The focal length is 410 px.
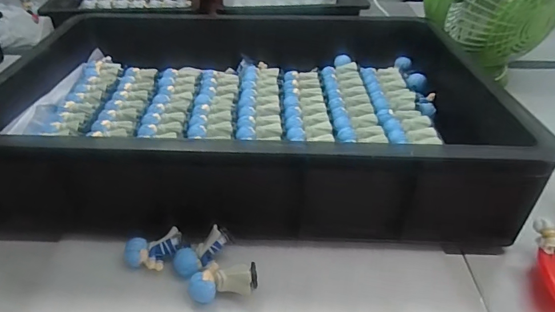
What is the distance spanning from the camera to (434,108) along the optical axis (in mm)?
594

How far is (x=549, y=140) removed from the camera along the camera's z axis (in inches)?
14.98

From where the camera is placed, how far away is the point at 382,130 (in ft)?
1.714

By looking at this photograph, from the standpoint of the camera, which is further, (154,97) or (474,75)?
(154,97)

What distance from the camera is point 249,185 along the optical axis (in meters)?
0.399

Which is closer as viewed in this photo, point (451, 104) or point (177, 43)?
point (451, 104)

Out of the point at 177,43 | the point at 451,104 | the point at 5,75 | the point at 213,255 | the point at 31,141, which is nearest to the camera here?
the point at 31,141

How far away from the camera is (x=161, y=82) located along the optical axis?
62.2 cm

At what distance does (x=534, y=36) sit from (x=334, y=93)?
35.1 cm

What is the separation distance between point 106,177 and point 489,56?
633mm

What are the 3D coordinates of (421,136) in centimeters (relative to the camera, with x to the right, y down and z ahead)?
(17.7, -2.3, 51.7)

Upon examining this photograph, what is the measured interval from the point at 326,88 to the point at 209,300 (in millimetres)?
369

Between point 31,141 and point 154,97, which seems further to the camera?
point 154,97

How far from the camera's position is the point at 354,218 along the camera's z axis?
40.9cm

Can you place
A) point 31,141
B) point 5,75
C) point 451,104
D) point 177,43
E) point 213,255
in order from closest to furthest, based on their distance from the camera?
1. point 31,141
2. point 213,255
3. point 5,75
4. point 451,104
5. point 177,43

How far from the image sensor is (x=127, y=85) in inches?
24.06

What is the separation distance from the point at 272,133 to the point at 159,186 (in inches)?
6.77

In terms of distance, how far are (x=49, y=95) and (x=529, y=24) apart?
2.357ft

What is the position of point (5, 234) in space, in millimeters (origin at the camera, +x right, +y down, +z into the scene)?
(-295, 85, 422)

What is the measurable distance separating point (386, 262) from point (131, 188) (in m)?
0.266

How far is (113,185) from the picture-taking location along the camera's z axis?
15.54 inches

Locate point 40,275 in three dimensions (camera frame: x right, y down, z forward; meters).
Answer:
(-0.234, 0.118, 0.384)

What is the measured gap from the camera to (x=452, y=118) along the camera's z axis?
562 millimetres
